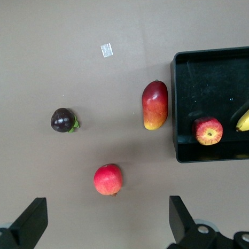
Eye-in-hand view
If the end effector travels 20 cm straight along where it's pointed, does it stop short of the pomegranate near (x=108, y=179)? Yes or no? yes
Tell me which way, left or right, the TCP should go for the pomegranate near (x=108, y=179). left
